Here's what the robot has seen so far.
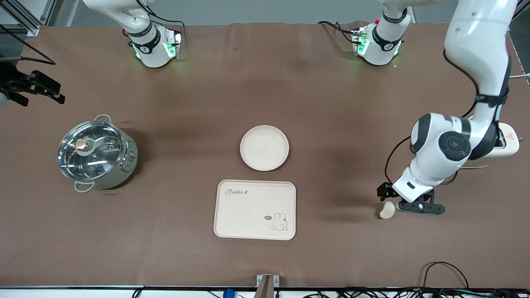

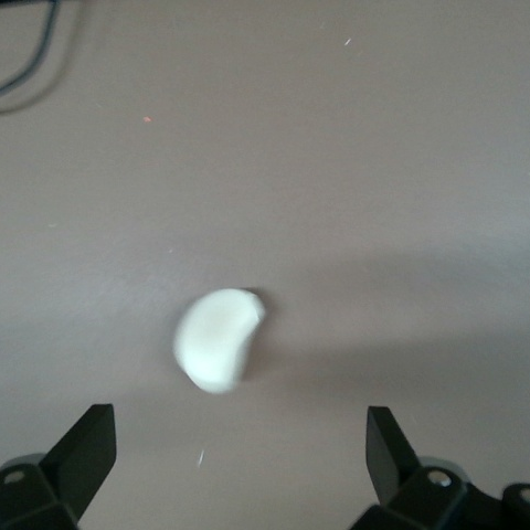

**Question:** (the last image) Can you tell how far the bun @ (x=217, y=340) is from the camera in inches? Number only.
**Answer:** 11.6

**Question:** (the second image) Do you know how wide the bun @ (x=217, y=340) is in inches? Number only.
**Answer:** 2.1

